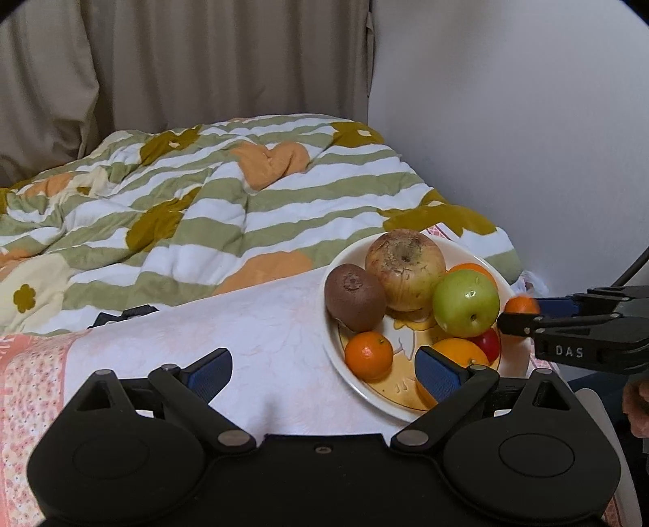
To grasp the kiwi, the gripper must open about 51 mm.
The camera sees the white bowl at a depth of 224 mm.
